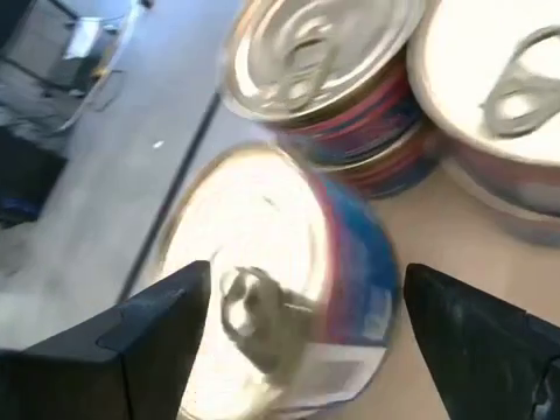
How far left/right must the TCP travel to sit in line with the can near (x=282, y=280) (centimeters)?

0.8 centimeters to the left

